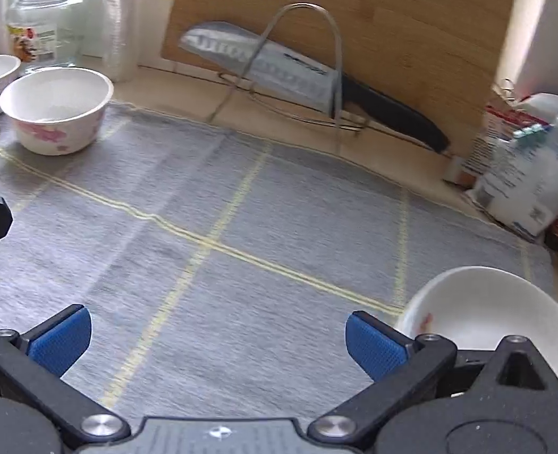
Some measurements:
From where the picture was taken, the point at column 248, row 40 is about 0.369 meters away.
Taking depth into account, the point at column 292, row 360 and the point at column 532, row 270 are 0.281 meters apart.
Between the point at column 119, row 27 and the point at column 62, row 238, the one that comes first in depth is the point at column 62, row 238.
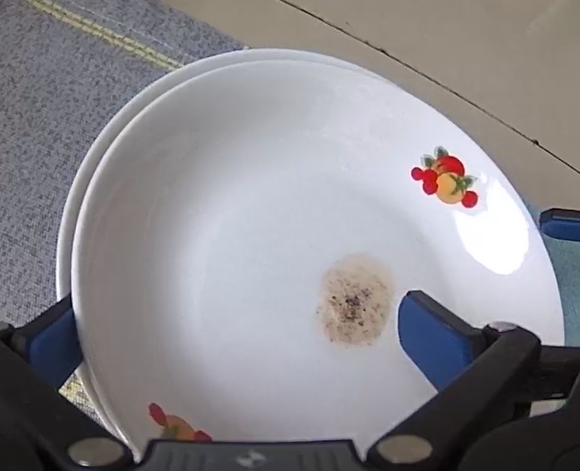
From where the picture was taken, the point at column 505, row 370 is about 0.084 meters away.
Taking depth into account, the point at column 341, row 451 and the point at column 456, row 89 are 0.271 meters apart.
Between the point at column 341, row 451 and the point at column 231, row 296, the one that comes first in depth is the point at column 341, row 451.
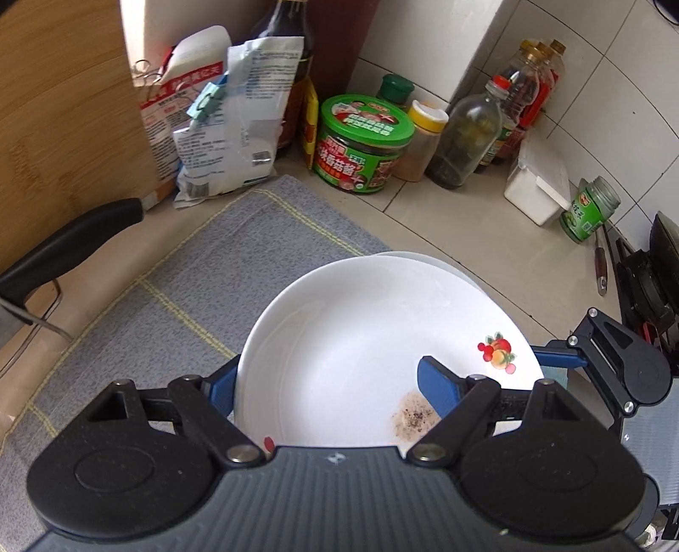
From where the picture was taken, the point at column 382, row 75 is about 0.356 meters away.
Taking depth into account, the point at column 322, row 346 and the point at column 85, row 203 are 0.191 meters apart.
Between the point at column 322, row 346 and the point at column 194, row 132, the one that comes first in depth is the point at column 322, row 346.
